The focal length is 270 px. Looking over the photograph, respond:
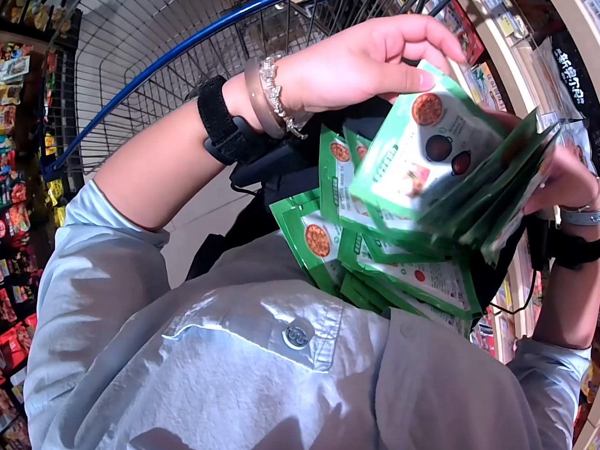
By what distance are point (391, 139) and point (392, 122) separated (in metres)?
0.013

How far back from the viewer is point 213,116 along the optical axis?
0.169 m

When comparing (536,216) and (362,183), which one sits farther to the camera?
(536,216)

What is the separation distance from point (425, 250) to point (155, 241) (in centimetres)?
25.3

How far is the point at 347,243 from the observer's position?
213 millimetres

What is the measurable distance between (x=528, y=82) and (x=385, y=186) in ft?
1.228

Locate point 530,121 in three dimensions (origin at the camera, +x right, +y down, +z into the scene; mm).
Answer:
(147, -69, 121)

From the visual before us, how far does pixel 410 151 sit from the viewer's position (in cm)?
18.8

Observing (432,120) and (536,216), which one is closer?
(432,120)

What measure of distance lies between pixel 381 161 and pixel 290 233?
8.7 cm

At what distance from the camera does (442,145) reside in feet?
0.606

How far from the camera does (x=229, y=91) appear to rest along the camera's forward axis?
0.552ft

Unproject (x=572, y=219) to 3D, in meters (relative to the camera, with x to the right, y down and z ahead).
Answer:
(0.271, -0.006, 0.172)

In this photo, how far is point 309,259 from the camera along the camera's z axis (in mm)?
201

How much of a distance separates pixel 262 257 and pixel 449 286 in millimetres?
187

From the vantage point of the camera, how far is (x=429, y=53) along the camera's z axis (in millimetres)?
149

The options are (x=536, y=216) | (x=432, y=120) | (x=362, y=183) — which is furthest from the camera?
(x=536, y=216)

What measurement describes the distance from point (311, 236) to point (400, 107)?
0.118m

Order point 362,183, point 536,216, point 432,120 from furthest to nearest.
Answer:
point 536,216
point 362,183
point 432,120

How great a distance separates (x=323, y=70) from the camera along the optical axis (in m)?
0.148

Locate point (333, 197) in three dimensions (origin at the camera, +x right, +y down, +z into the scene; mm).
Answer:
(26, -22, 218)

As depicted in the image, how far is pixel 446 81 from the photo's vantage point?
0.151 m
